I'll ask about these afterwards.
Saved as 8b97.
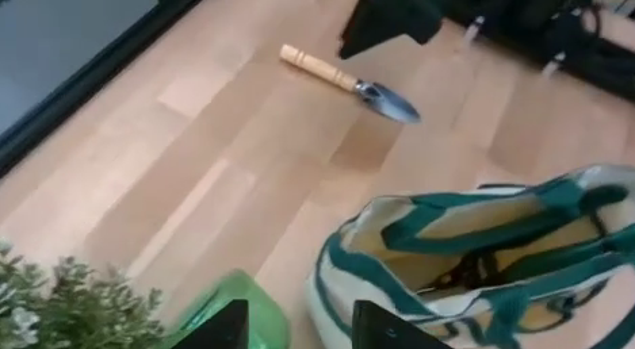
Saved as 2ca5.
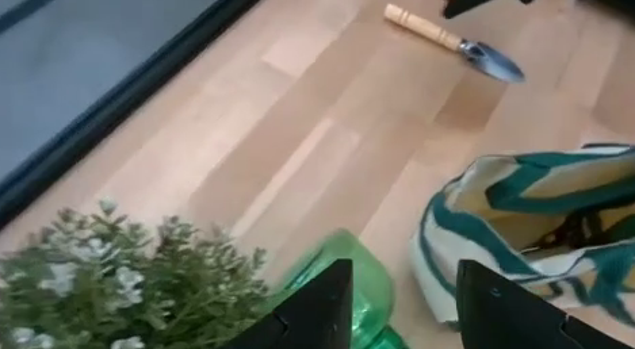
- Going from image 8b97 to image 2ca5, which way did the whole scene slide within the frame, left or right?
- right
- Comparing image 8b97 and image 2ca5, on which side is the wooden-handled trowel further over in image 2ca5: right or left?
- right
